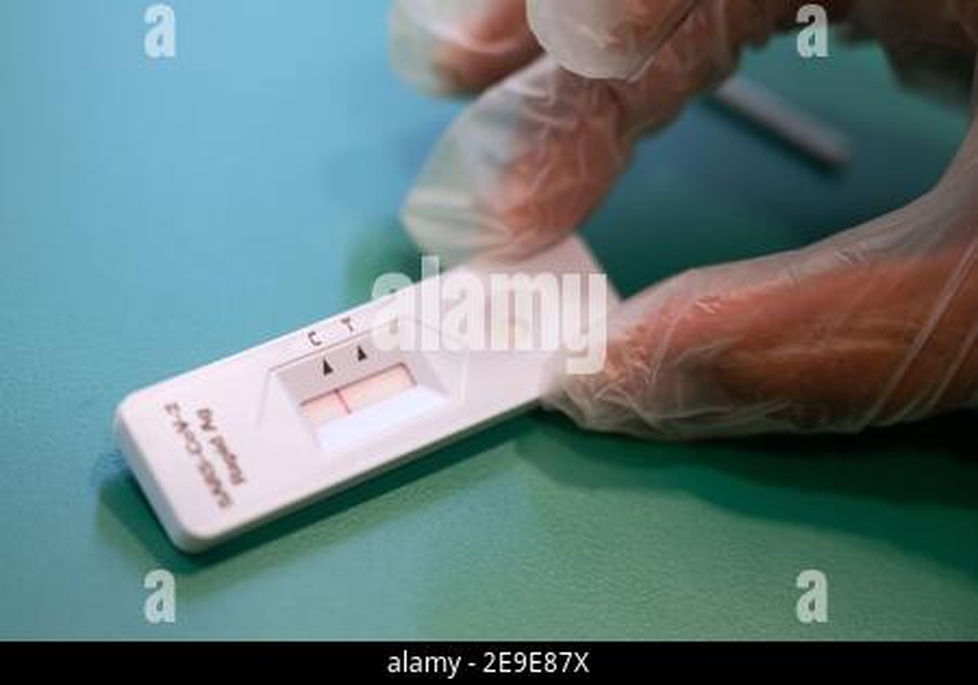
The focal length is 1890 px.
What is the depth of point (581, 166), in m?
0.25
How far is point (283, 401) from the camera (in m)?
0.23
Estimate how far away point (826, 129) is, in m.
0.28
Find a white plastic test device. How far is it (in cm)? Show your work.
Position in the image: (337, 403)
Opposite edges: (142, 486), (611, 290)
Span in the image = √((611 − 142)² + (486 − 290)²) = 508 px
Actual span ≈ 6.2 cm
Depth = focal length × actual span / span in the image = 1890 × 6.2 / 508 = 23.1 cm
